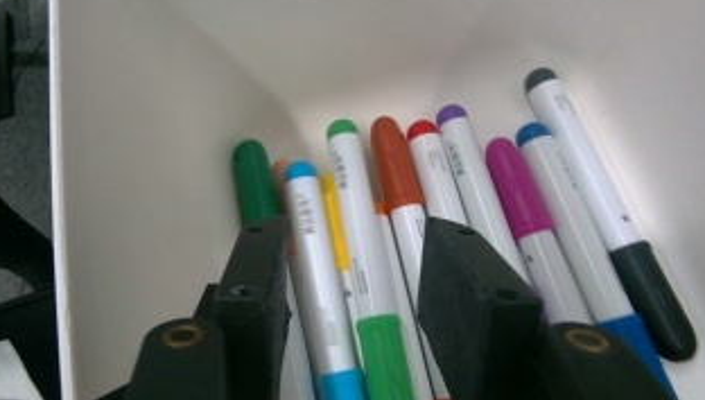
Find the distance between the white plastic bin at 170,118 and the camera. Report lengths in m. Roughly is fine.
0.14 metres
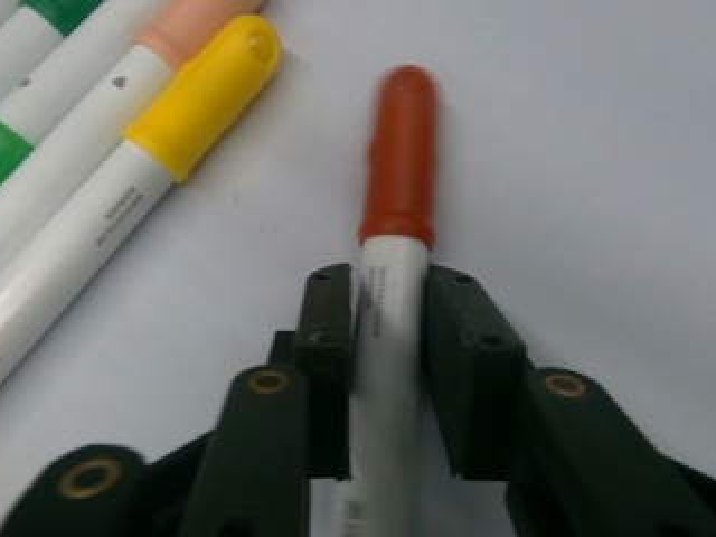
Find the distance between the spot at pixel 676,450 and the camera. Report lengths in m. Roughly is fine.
0.11 metres
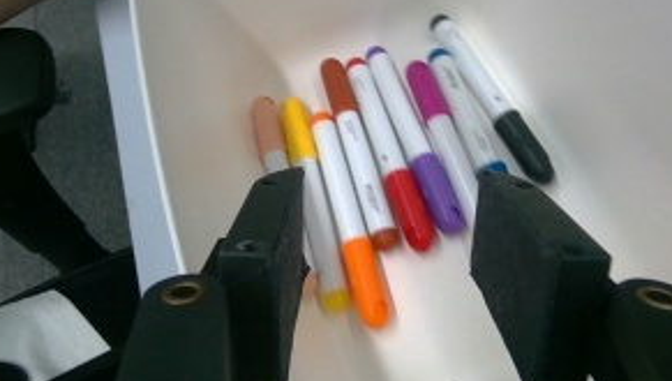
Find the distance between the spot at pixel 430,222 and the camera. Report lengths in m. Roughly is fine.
0.27 metres
